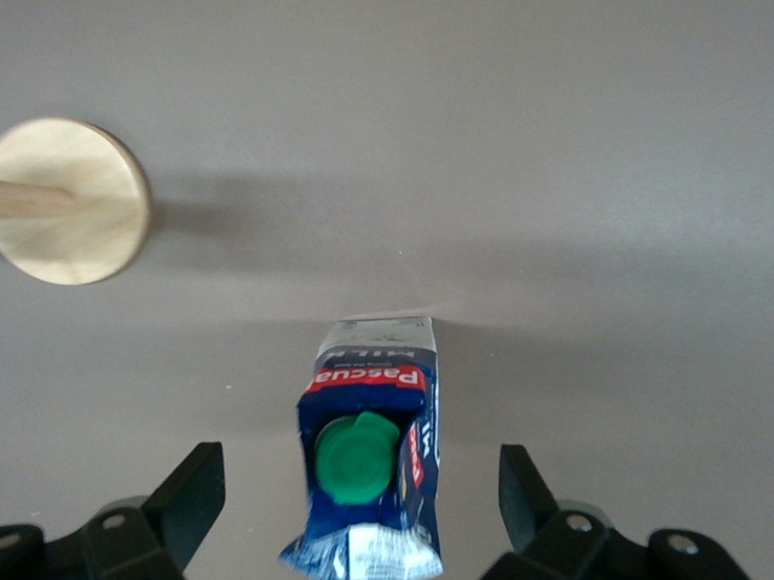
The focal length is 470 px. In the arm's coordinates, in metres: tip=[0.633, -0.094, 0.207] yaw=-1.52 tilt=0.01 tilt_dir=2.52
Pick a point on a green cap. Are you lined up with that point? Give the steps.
Green cap: at (353, 457)
Where the gripper would land: (363, 457)
Error right in the picture ≈ -0.004 m
Error up in the picture ≈ 0.001 m
Picture right, in the arm's axes = (cos(yaw), sin(yaw)) = (cos(-1.52), sin(-1.52)) = (0.051, -0.999)
Picture up, in the arm's axes = (-sin(yaw), cos(yaw)) = (0.999, 0.051)
Move = error right × picture right + error up × picture up = -0.004 × (0.051, -0.999) + 0.001 × (0.999, 0.051) = (0.001, 0.004) m
New position = tip + move = (0.633, -0.094) + (0.001, 0.004) = (0.634, -0.090) m
Length of the move = √(0.001² + 0.004²) = 0.004 m
Lined up (within 0.02 m)? 0.004 < 0.02, so yes
